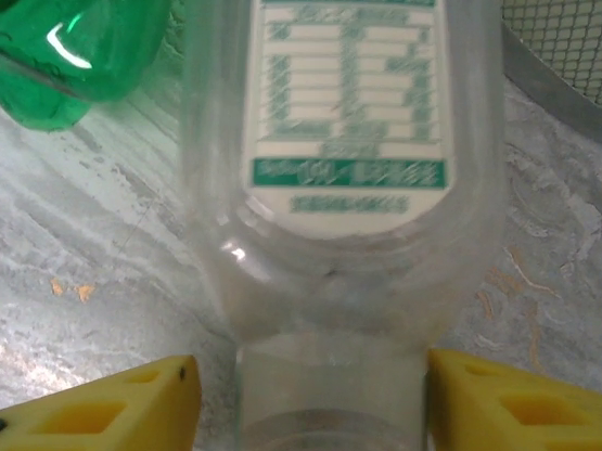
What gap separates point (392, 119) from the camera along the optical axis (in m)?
0.062

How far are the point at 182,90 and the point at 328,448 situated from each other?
0.096 metres

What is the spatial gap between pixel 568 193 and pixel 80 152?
142mm

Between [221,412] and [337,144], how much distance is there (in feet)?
0.285

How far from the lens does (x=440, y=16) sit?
6.4 cm

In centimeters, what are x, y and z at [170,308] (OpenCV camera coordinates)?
(-3.6, 2.3, 11.7)

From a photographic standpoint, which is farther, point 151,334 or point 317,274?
point 151,334

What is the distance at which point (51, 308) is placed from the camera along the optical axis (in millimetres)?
116

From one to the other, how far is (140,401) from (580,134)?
136 mm

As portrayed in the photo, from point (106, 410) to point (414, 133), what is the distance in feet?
0.222

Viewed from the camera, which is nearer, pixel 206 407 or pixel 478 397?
pixel 478 397

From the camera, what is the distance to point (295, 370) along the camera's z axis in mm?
77

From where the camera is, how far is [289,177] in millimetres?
62

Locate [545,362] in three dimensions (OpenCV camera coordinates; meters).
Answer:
(0.070, 0.039, 0.120)

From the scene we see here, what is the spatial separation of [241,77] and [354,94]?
18 millimetres

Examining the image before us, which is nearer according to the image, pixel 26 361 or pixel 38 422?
pixel 38 422

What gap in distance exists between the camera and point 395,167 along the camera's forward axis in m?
0.062

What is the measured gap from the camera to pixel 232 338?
11.7 centimetres

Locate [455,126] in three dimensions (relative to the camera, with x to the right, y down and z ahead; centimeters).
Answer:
(2.4, -1.5, 6.4)

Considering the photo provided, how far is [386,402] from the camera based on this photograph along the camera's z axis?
0.254ft

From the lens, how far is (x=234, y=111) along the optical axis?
6.5 centimetres
